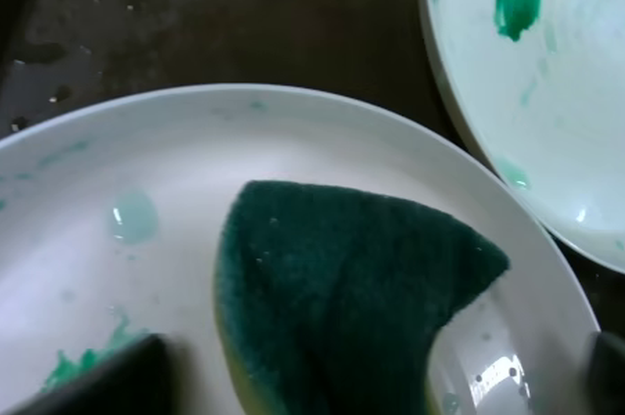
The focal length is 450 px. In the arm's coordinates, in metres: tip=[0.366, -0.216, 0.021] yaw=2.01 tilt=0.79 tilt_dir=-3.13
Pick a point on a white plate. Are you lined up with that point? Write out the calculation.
White plate: pixel (150, 157)
Spot straight below the gripper: (342, 350)
Offset right in the picture ≈ -0.048 m
Offset up in the picture ≈ 0.043 m
Picture right, in the arm's axes = (cos(yaw), sin(yaw)) = (cos(2.01), sin(2.01)) = (-0.425, 0.905)
Picture up, in the arm's axes = (-sin(yaw), cos(yaw)) = (-0.905, -0.425)
Move = offset right × picture right + offset up × picture up = -0.048 × (-0.425, 0.905) + 0.043 × (-0.905, -0.425) = (-0.019, -0.062) m
Target = tip + move = (0.366, -0.216) + (-0.019, -0.062) = (0.347, -0.278) m
Length of the move = √((-0.019)² + (-0.062)²) = 0.065 m
Lined up (within 0.02 m)? 0.065 ≥ 0.02, so no
